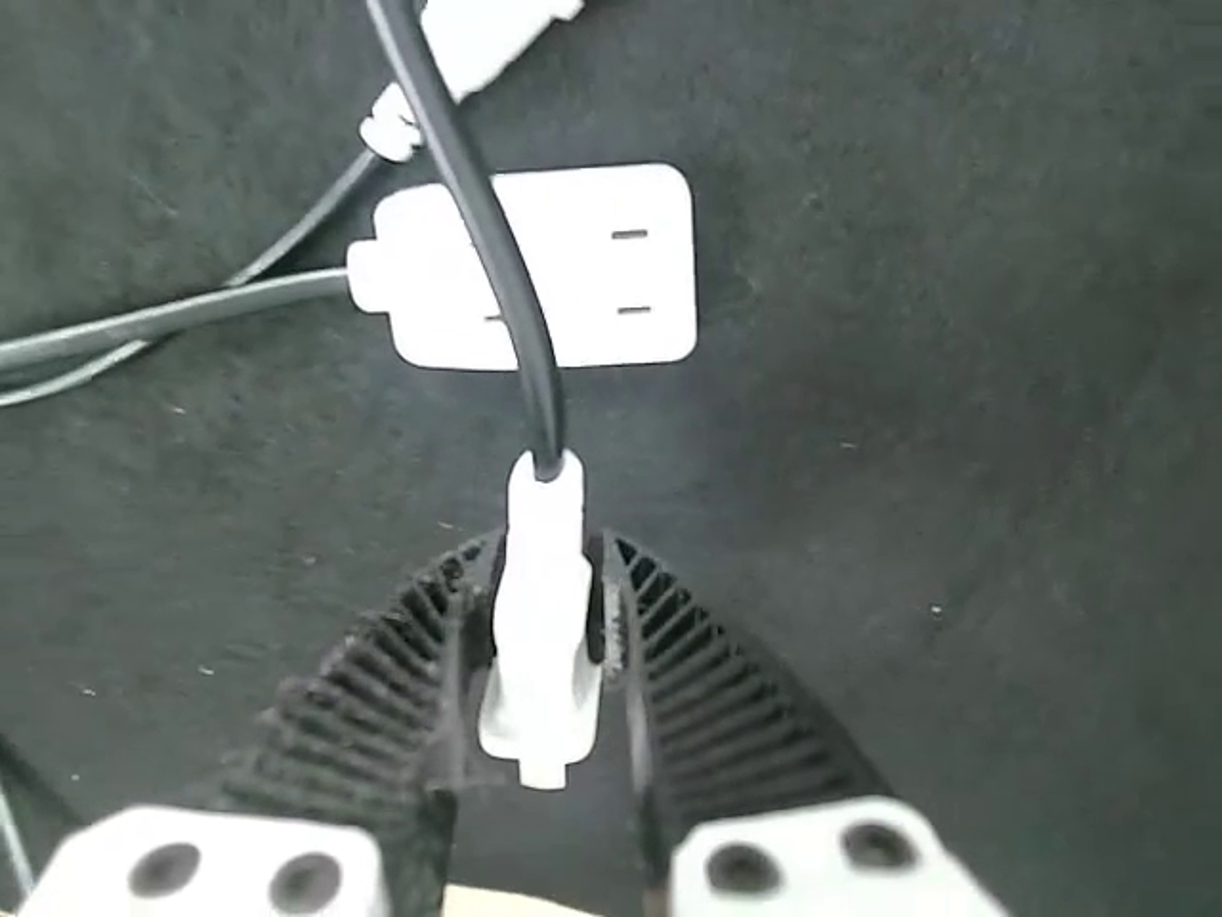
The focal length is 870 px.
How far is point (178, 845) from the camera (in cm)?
7.6
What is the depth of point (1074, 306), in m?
0.157
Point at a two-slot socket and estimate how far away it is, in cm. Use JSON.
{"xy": [573, 266], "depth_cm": 13.6}
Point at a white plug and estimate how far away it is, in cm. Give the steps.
Position in the image: (539, 612)
Edges: (493, 613), (586, 624)
Size in pixels = √((586 - 493)² + (624 - 613)²) = 94 px
Actual size ≈ 1.3 cm
Depth = focal length · actual size / size in pixels = 870 · 1.3 / 94 = 12.0 cm
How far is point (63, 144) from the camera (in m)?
0.149
